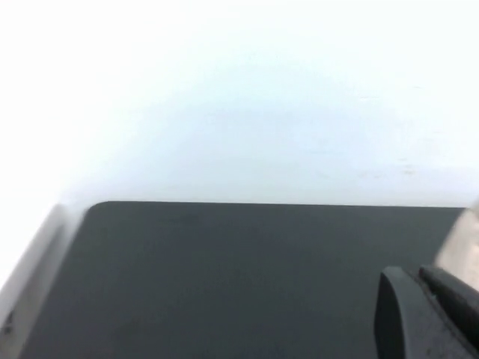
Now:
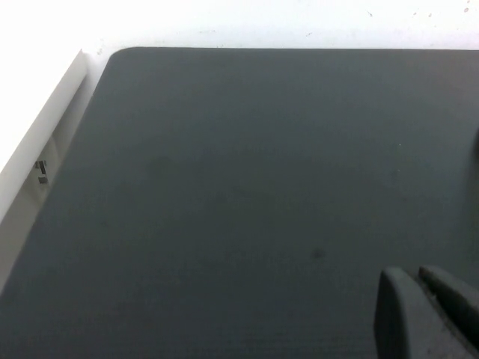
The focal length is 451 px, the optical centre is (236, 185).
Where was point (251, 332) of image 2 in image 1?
out of view
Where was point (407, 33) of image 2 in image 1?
[357, 192]
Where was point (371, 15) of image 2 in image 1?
[325, 177]
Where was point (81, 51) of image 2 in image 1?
[57, 204]
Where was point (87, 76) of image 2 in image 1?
[63, 225]
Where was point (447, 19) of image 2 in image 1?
[391, 181]
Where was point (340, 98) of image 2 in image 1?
[300, 255]
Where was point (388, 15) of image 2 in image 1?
[339, 177]
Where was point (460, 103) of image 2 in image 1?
[408, 262]
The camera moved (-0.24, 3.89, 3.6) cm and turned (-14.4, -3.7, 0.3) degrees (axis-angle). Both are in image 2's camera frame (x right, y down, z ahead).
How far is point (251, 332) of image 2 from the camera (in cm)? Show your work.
In image 1: out of view, so can't triangulate
Estimated depth ≈ 26.5 cm
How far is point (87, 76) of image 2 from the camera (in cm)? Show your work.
In image 1: (63, 225)
Lens distortion: small
Corrected for the turn = (63, 225) rotated by (14.4, 3.7, -0.3) degrees = (94, 112)
Disparity in y = 112 − 76 = 36 px
Pixels from centre = 112 − 185 = -73 px
Depth = (focal length × move down − pixels from centre × move ahead) ÷ disparity = (451 × 3.89 − (-73) × 3.6) ÷ 36 = (1754.39 − (-262.8)) ÷ 36 = 2017.19 ÷ 36 = 56.0 cm
